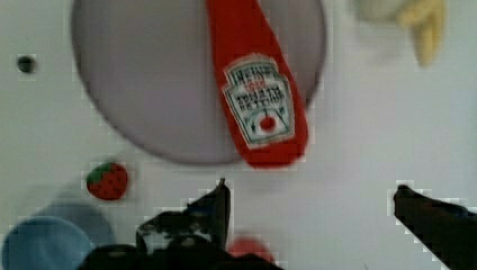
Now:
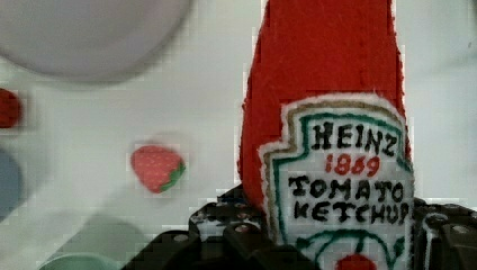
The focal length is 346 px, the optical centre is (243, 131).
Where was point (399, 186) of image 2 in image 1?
moved
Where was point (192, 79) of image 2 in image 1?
out of view
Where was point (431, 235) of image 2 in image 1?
on the gripper
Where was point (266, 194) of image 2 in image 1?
moved
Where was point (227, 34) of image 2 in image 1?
out of view
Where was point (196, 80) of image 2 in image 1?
out of view
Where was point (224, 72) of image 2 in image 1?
out of view
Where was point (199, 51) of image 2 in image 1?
out of view
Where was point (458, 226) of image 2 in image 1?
on the gripper
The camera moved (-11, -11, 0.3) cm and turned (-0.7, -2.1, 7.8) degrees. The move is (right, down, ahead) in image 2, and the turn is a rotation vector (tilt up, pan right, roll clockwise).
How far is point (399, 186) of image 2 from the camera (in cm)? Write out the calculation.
Same point in image 1: it moved, so can't triangulate
Estimated depth ≈ 12.6 cm
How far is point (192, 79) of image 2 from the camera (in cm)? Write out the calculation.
Same point in image 1: out of view, so can't triangulate
Estimated depth ≈ 37.7 cm
